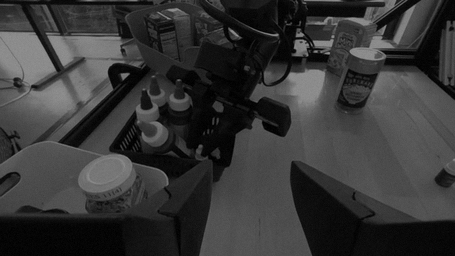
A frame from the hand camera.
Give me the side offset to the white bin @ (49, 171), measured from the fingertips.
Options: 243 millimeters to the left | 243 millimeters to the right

243 millimeters to the left

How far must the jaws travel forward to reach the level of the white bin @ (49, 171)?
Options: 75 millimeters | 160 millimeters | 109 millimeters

160 millimeters

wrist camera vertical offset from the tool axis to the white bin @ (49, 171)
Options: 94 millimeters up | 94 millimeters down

94 millimeters down

